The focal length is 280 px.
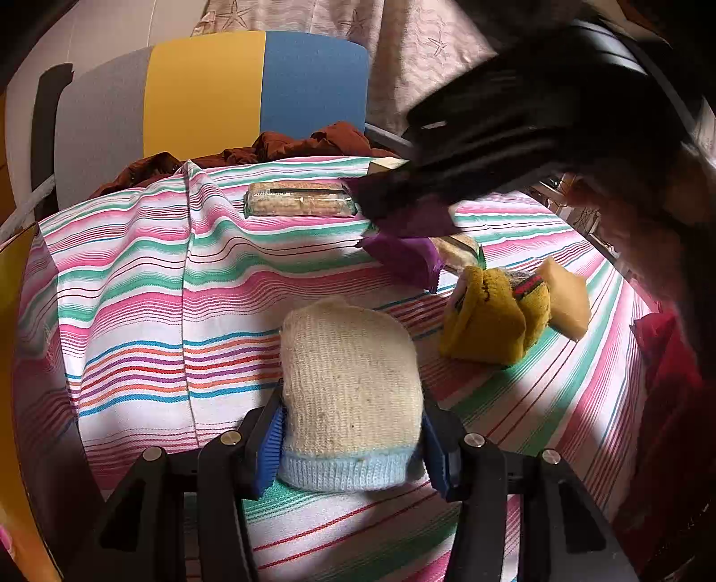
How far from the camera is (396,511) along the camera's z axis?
0.287 feet

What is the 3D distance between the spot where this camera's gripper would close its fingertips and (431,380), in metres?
0.04

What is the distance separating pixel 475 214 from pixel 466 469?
0.37 m

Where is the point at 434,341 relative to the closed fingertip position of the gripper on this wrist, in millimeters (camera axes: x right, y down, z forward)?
(52, -17, 33)

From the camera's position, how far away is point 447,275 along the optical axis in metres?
0.22

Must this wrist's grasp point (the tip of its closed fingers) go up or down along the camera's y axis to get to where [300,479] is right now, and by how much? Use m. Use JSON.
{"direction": "down", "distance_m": 0.026}

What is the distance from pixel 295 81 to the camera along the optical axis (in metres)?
0.63

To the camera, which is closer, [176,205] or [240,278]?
[240,278]

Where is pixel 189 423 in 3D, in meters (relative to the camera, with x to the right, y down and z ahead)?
(-0.070, 0.048, 0.096)

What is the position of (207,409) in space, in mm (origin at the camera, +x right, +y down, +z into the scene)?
(-63, 42, 103)

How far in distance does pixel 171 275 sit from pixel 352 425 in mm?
152

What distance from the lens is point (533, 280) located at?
0.15m

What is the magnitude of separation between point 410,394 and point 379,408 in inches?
0.53

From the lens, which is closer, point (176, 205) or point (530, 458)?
point (530, 458)

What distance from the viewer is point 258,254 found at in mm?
175

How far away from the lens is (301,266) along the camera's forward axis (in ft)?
0.63

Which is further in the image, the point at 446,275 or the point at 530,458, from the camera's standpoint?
the point at 446,275

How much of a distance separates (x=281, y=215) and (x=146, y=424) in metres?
0.21

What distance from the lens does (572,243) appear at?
418 mm

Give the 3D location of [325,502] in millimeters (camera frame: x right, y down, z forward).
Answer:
(-10, 73, 87)

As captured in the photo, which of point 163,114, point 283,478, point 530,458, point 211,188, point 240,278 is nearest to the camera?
point 530,458

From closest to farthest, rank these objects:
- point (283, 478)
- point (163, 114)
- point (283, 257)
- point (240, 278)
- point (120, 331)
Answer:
point (283, 478) → point (120, 331) → point (240, 278) → point (283, 257) → point (163, 114)

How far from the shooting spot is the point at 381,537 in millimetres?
78

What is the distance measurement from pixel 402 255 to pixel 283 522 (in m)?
0.17

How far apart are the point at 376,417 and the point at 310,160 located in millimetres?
394

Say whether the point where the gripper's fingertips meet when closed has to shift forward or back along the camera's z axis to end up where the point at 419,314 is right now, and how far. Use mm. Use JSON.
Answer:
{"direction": "forward", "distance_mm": 49}

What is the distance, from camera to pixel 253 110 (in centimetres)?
63.7
